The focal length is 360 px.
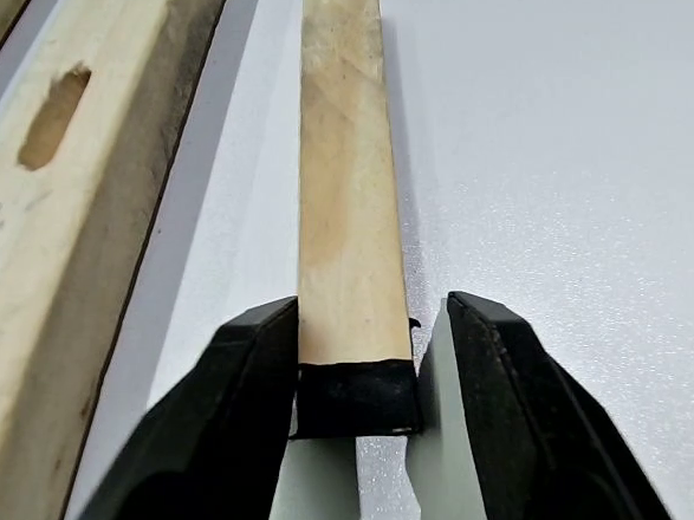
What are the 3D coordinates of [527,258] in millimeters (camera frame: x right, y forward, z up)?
(56, 108, 1)

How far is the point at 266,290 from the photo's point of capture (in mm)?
121

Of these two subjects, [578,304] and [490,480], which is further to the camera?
[578,304]

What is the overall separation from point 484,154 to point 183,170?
4.42 inches

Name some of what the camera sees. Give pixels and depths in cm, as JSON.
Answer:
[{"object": "short crossbar", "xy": [342, 197], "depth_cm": 11.1}]

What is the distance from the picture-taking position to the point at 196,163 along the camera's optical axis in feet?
0.48

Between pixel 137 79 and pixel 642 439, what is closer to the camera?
pixel 642 439

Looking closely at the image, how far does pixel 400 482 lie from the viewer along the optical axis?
8.8cm

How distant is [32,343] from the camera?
9.2 cm

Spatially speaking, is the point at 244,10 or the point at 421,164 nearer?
the point at 421,164

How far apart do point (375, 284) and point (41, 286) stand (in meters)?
0.09

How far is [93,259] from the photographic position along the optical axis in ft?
0.36

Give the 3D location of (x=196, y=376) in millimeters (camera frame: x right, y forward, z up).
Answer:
(-26, 64, -21)

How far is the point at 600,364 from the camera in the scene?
0.300ft

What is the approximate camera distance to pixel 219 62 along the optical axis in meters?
0.17

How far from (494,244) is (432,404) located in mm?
53

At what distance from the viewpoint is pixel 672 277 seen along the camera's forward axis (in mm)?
98

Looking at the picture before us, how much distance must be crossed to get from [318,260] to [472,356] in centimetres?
4.9
